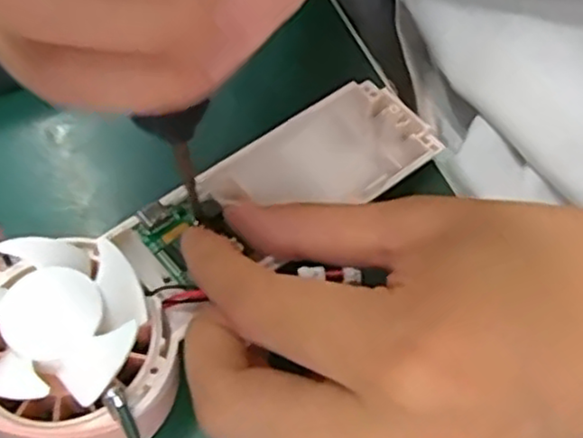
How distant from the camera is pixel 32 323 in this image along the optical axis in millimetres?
181

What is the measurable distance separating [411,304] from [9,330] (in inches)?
4.13

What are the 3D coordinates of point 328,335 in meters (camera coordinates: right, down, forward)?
(0.008, 0.027, 0.158)

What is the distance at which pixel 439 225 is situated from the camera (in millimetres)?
182

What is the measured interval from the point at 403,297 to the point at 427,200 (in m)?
0.047

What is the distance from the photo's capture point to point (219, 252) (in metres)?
0.191

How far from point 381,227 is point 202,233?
52mm

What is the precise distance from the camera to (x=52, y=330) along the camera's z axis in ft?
0.594

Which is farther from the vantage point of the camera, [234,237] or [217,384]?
[234,237]

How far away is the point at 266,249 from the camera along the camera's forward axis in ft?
0.698

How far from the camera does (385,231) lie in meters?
0.192

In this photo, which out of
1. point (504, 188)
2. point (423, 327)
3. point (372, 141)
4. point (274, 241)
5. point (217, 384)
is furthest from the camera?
point (504, 188)

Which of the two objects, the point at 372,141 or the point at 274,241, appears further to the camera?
the point at 372,141

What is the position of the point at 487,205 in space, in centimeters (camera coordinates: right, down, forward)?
(5.2, -0.3, 18.7)

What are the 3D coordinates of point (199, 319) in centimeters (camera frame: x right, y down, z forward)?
(-2.6, 2.8, 19.4)

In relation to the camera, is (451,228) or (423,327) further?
(451,228)

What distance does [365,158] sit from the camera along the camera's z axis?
10.18 inches

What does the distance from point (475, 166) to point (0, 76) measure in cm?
21.1

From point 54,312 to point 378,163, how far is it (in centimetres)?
13.0

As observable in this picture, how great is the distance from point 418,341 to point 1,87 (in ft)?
0.674

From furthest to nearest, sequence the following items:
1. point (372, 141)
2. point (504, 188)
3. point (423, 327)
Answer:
point (504, 188) > point (372, 141) > point (423, 327)

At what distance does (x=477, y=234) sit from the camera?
0.175 meters

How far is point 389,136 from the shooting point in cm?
26.1
